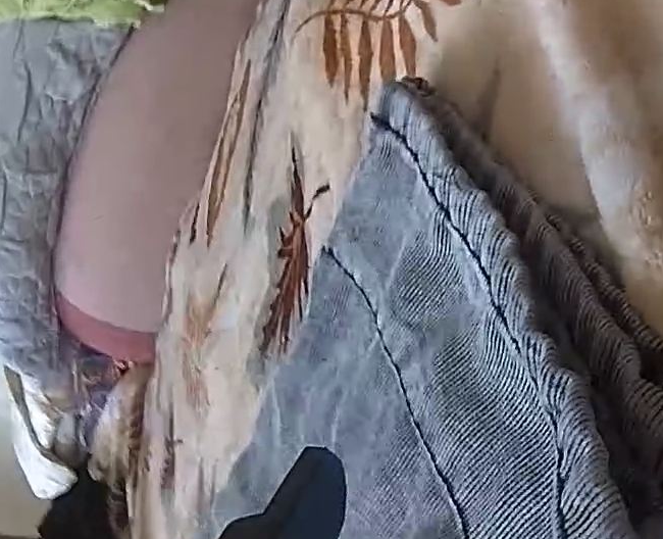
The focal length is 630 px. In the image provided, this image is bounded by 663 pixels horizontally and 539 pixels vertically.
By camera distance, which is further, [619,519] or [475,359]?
[475,359]

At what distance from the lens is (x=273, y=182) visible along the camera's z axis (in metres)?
0.395

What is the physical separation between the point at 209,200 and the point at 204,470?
250mm

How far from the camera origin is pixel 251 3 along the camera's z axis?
0.644m

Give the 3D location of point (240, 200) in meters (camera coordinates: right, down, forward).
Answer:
(-0.072, -0.053, 0.484)

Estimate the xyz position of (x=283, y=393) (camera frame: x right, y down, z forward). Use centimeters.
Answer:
(-2.2, 5.2, 26.4)

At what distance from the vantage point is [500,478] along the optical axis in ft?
0.428

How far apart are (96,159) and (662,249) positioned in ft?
2.472

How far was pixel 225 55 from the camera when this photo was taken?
0.676m

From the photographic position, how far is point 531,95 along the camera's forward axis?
0.517 feet

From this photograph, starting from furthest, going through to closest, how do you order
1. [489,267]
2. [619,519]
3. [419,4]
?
[419,4], [489,267], [619,519]

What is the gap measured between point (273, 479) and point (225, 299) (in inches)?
8.19

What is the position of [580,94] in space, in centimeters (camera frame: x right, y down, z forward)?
(5.2, -3.8, 12.3)

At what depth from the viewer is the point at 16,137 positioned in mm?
697

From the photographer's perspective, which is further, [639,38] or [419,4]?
[419,4]

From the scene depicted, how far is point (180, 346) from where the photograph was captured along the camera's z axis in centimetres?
63.1

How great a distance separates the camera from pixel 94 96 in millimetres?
707

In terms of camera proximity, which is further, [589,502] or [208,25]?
[208,25]

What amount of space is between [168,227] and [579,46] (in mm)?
710

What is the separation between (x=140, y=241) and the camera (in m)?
0.798

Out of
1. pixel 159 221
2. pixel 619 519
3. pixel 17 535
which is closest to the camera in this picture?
pixel 619 519

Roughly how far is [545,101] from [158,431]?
67.3 cm

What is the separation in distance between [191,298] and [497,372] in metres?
0.484
